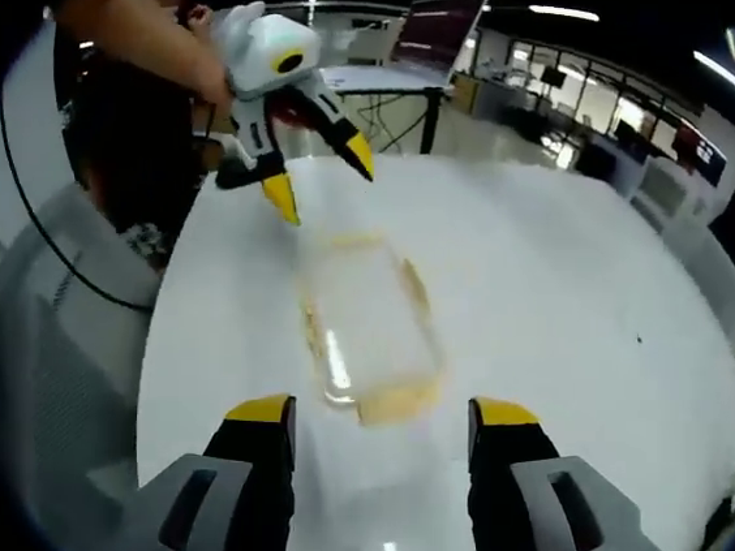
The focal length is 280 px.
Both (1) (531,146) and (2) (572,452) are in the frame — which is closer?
(2) (572,452)

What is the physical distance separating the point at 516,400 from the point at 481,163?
516mm

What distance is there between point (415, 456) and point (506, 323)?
159 mm

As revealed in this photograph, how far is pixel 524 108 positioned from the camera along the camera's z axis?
11.867ft

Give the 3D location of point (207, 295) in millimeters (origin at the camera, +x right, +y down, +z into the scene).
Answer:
(-166, 20, 253)

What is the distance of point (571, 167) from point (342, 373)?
468.4cm

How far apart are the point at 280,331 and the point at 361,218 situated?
187mm

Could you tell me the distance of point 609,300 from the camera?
285mm

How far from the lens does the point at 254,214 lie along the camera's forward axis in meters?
0.351

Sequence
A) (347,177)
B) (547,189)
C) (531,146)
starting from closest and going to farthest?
(347,177) < (547,189) < (531,146)

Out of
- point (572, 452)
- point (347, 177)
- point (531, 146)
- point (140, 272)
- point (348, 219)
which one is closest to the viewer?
point (572, 452)

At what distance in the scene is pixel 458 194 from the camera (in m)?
0.421

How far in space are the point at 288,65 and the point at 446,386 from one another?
28.9 centimetres

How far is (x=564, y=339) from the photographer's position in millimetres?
239

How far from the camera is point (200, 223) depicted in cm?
33.6

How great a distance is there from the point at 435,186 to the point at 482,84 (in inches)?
184.56

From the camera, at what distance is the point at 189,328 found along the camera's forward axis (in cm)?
22.4

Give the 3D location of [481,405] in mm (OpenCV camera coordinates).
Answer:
(43, 50, 91)

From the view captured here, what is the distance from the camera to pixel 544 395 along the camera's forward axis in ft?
0.648

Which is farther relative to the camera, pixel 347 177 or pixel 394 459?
pixel 347 177

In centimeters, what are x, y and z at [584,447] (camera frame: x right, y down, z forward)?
(19.7, 15.8, 15.6)

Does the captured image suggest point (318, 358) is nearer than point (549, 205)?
Yes

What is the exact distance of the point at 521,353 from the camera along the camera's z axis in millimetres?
229
